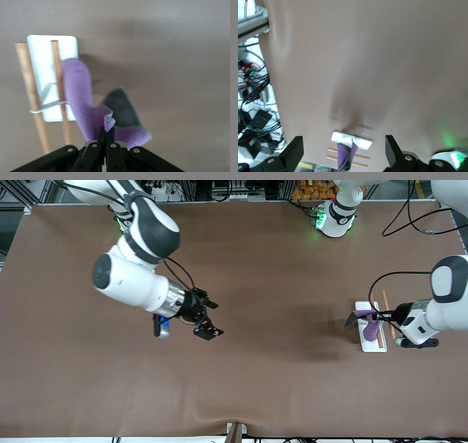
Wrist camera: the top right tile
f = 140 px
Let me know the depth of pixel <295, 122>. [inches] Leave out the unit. 31.7
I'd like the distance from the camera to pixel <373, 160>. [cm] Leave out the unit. 94.4
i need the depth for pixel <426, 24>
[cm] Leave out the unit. 39.4
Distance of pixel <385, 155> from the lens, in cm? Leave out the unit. 87.8
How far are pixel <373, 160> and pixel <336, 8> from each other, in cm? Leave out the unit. 93.2
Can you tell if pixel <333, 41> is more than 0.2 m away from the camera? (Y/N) Y
